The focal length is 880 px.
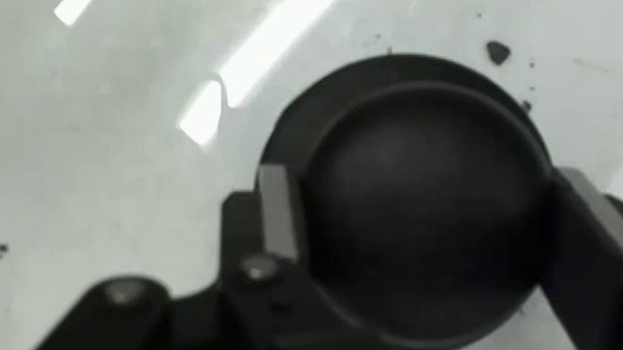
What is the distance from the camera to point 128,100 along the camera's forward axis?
21.4 centimetres

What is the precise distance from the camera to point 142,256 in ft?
0.709

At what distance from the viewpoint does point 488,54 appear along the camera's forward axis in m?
0.213

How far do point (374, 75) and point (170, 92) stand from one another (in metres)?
0.068

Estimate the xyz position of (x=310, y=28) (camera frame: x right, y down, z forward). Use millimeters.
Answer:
(0, -36, 213)

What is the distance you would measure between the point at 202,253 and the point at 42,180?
0.044m

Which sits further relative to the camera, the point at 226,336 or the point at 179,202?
the point at 179,202

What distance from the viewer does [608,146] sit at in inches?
8.40

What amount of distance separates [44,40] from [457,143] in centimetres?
11.1

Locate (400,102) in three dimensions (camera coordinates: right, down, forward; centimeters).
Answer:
(1.6, -1.3, 15.8)

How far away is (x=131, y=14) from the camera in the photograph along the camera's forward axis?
21.3cm

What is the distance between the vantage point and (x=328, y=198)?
155 millimetres

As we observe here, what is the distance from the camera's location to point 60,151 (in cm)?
21.5

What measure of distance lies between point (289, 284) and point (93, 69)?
0.111m

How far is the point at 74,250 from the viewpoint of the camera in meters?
0.216

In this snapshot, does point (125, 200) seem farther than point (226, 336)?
Yes

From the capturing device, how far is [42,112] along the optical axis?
21.4 cm

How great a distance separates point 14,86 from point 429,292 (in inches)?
4.67

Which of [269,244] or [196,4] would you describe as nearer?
[269,244]

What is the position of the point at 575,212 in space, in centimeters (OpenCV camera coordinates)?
(4.4, 0.6, 15.2)

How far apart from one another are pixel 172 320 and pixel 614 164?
5.21 inches
